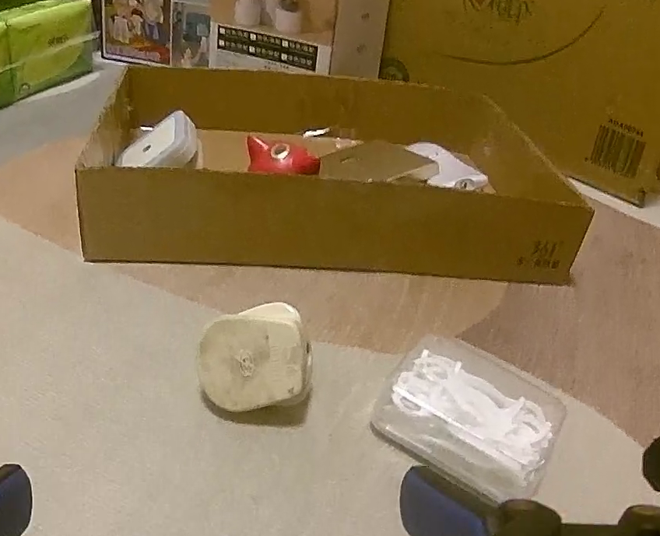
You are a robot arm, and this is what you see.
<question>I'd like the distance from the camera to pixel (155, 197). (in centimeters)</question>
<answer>32 cm</answer>
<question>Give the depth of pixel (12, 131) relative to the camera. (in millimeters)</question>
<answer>481 mm</answer>
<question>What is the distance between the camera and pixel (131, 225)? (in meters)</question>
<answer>0.33 m</answer>
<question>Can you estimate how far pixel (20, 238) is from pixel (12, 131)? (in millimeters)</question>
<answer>199 mm</answer>
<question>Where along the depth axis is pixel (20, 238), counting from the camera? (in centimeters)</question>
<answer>34 cm</answer>
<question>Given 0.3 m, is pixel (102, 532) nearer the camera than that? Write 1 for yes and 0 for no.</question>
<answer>1</answer>
